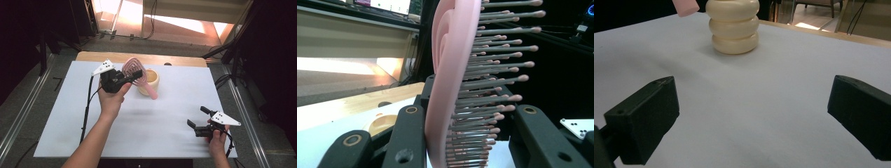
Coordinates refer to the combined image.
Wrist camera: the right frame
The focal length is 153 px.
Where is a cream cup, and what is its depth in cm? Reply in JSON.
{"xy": [734, 24], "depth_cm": 27.6}
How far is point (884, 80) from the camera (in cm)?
22.2
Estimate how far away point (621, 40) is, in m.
0.42
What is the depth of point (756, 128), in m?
0.17
